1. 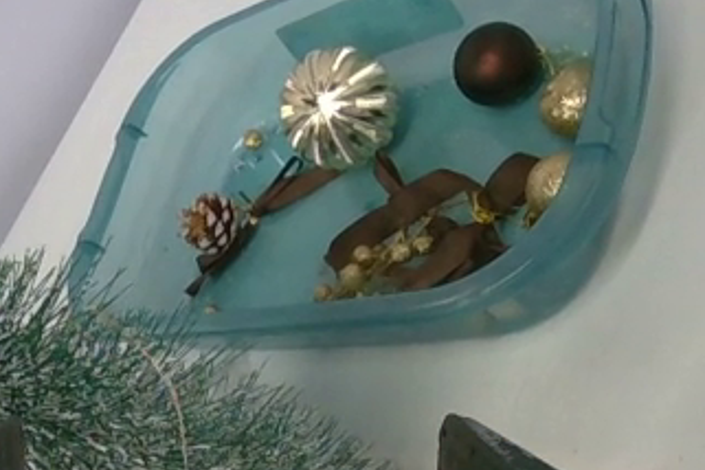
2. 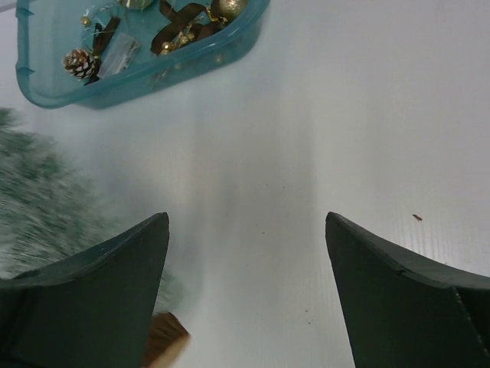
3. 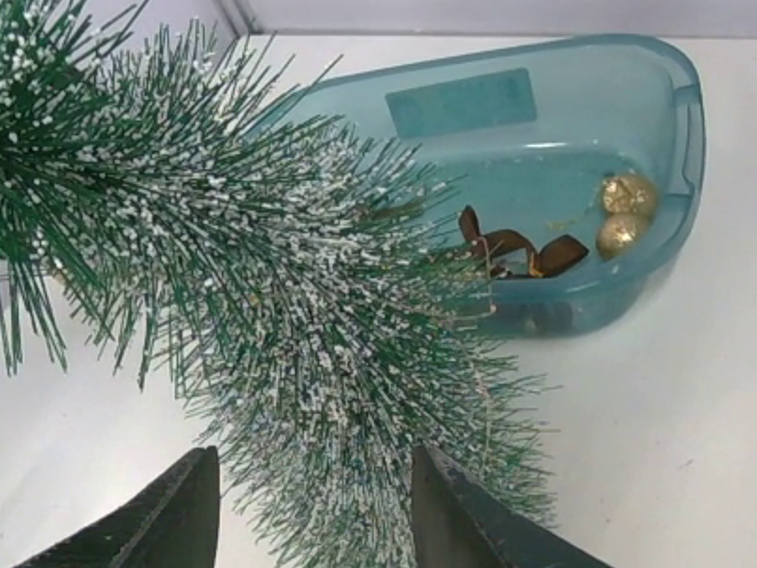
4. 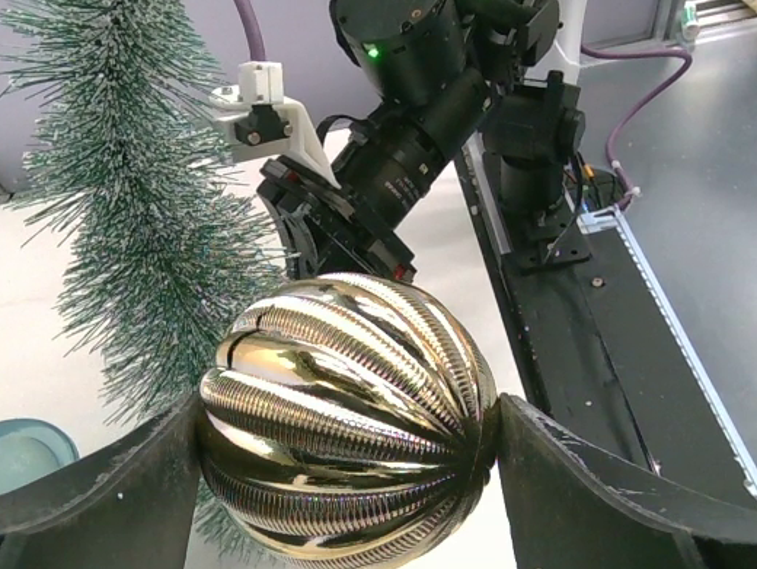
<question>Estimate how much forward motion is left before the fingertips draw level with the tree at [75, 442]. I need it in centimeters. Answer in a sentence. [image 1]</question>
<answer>The forward distance from the fingertips along the approach axis to the tree at [75, 442] is 5.7 centimetres.</answer>
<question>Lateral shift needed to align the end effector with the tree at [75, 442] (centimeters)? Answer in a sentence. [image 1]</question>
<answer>The sideways correction needed to align the end effector with the tree at [75, 442] is 4.7 centimetres to the left.</answer>
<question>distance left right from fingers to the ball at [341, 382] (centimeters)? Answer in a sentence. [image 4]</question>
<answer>Measured left/right from the fingertips, the ball at [341, 382] sits 0.2 centimetres to the left.</answer>
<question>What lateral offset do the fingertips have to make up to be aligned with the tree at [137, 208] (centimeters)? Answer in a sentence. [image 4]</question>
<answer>The arm's lateral step to align the jaws with the tree at [137, 208] is 8.9 centimetres to the left.</answer>
